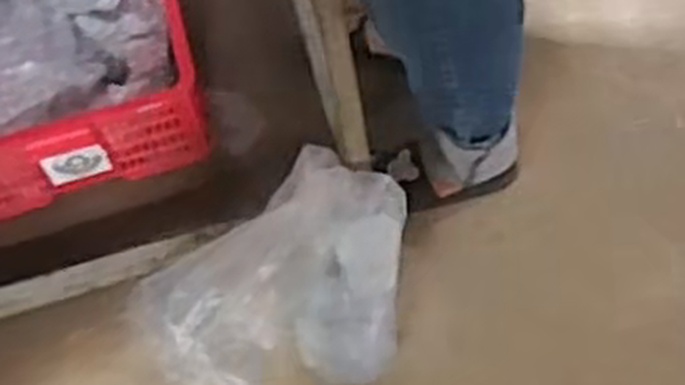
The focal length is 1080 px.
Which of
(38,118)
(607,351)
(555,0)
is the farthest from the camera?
(555,0)

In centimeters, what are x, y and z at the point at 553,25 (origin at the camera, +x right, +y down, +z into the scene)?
(36.7, -29.0, 184.9)

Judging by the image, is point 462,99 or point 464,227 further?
point 464,227

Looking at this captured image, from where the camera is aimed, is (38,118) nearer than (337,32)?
No

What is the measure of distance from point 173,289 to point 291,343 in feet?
0.604

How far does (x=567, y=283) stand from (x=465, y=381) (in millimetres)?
216

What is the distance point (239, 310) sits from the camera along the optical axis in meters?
1.575

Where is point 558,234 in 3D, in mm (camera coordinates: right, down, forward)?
(332, 66, 1641)

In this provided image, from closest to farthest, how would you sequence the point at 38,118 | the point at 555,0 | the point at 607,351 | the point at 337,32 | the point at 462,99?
the point at 337,32 < the point at 462,99 < the point at 607,351 < the point at 38,118 < the point at 555,0

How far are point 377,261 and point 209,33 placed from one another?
685mm

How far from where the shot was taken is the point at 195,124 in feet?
5.527

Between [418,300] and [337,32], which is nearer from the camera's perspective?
[337,32]

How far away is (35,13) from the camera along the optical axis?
173.5cm

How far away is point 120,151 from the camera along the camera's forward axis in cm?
171.9

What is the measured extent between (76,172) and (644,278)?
2.935 ft

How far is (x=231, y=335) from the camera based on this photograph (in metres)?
1.577

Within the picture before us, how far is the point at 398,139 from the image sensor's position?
5.528 feet

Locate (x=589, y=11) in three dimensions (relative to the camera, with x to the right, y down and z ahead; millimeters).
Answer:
(439, -321, 1883)

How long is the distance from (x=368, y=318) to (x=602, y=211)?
1.342ft

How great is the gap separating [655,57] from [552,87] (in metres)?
0.179

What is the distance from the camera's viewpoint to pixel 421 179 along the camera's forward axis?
1.685 metres

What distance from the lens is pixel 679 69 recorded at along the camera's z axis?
1.731 meters

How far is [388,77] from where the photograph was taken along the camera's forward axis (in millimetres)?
1696
